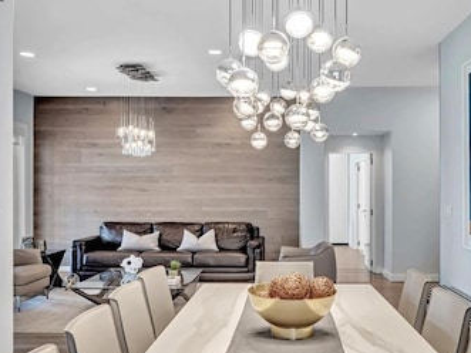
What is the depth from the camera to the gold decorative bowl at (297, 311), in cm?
186.9
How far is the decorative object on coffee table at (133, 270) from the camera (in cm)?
527.7
